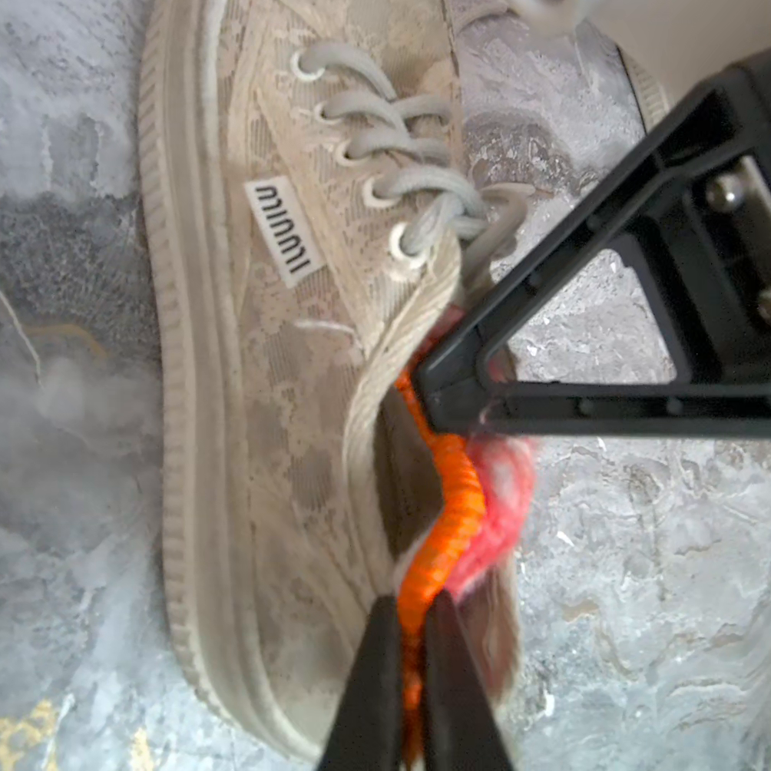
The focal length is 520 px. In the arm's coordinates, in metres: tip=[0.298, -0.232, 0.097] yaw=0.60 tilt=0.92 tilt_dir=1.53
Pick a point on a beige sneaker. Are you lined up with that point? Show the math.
Beige sneaker: at (316, 212)
Spot straight below the gripper: (367, 595)
Error right in the image ≈ -0.011 m
Error up in the image ≈ 0.080 m
Image right, in the arm's axes = (cos(yaw), sin(yaw)) = (cos(0.60), sin(0.60)) = (0.825, 0.565)
Image up, in the arm's axes = (-sin(yaw), cos(yaw)) = (-0.565, 0.825)
Move = error right × image right + error up × image up = -0.011 × (0.825, 0.565) + 0.080 × (-0.565, 0.825) = (-0.054, 0.060) m
Target = tip + move = (0.298, -0.232) + (-0.054, 0.060) = (0.244, -0.172) m
Distance to move = √((-0.054)² + 0.060²) = 0.081 m
Lined up (within 0.02 m)? 0.081 ≥ 0.02, so no
